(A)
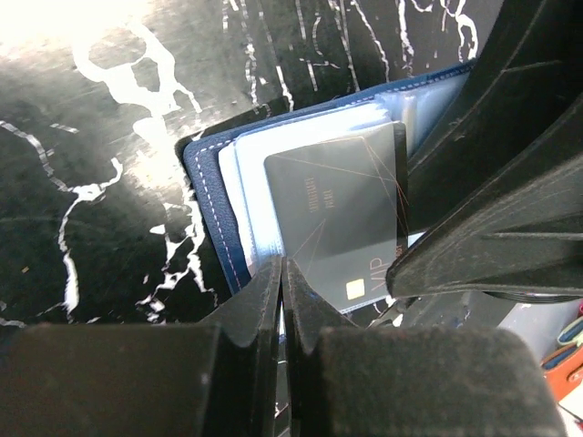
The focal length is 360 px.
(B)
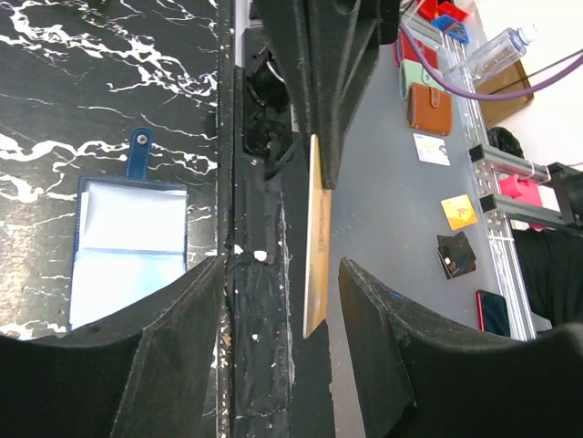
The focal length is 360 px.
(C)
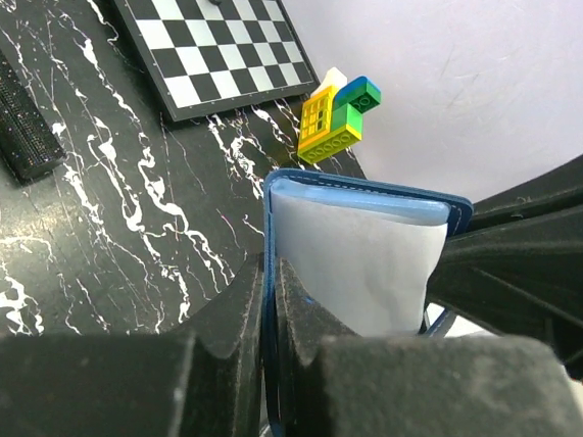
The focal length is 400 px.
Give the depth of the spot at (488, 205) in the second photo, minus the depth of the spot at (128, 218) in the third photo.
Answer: 29.4 centimeters.
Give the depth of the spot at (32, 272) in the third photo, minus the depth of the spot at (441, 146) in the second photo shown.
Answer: -36.1 centimeters.
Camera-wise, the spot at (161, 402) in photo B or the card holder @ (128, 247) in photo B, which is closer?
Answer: The spot at (161, 402) in photo B.
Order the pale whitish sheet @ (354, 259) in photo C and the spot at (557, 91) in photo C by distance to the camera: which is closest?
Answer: The pale whitish sheet @ (354, 259) in photo C.
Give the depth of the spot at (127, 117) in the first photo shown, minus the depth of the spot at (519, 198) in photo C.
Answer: -4.1 centimeters.
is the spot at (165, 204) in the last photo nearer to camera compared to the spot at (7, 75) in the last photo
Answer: No.
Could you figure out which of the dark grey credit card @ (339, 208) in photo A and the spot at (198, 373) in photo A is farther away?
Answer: The dark grey credit card @ (339, 208) in photo A.
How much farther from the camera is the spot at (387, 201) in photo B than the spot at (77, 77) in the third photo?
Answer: 16.5 centimeters.
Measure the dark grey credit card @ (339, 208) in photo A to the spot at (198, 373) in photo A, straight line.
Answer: 11.7 centimeters.
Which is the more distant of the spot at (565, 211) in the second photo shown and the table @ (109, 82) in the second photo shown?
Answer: The spot at (565, 211) in the second photo shown.
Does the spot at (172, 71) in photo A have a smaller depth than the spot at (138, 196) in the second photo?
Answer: Yes.
